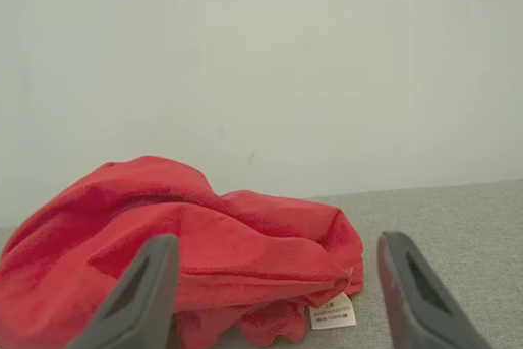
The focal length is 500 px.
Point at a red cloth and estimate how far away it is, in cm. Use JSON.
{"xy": [270, 249], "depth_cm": 23.9}
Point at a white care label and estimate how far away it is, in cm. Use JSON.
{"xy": [333, 315], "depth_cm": 29.7}
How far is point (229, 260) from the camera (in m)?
0.225
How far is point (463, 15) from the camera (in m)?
0.551
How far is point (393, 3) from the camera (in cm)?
55.1
